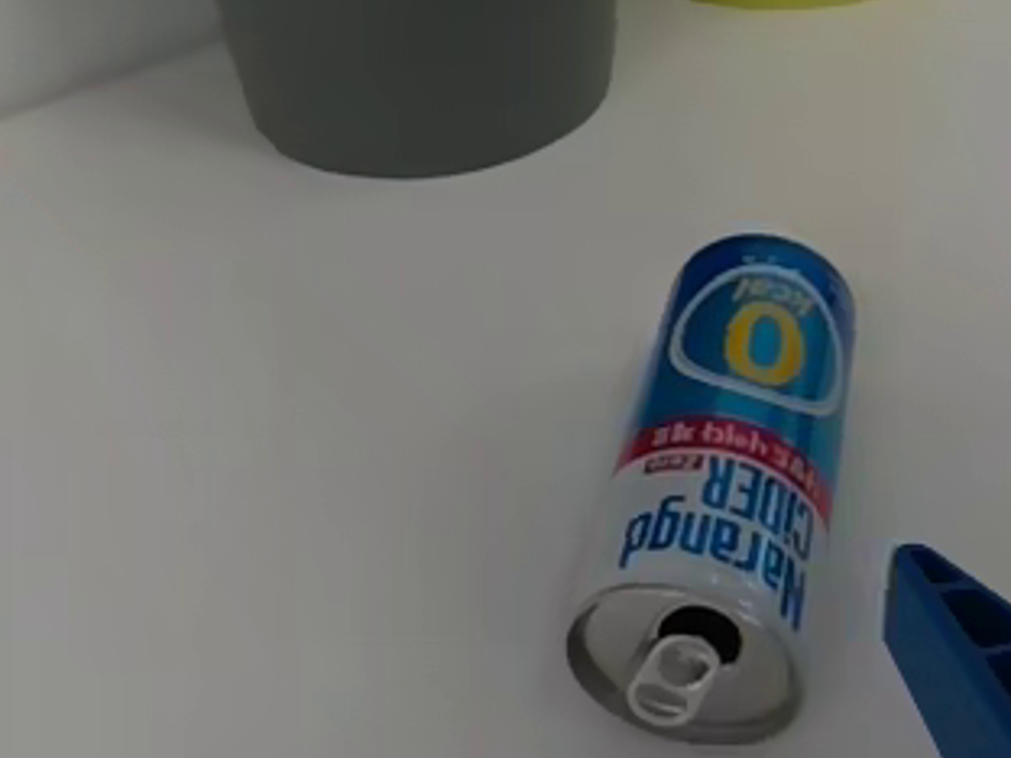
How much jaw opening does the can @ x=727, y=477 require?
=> 5.0 cm
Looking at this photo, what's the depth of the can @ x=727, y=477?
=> 28.2 cm
